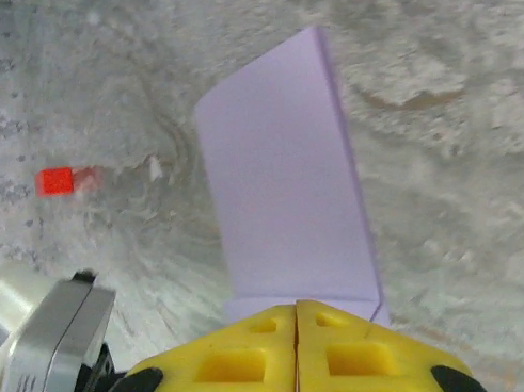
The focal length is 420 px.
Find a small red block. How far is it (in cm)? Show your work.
Position in the image: (52, 181)
Opposite edges: (35, 183), (73, 180)
Apparent span = √((73 − 35)² + (183 − 180)²) = 38 px
Actual span ≈ 4.3 cm
Depth = focal length × actual span / apparent span = 420 × 4.3 / 38 = 47.5 cm
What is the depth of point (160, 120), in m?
0.277
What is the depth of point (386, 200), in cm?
14.0
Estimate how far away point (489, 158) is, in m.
0.112
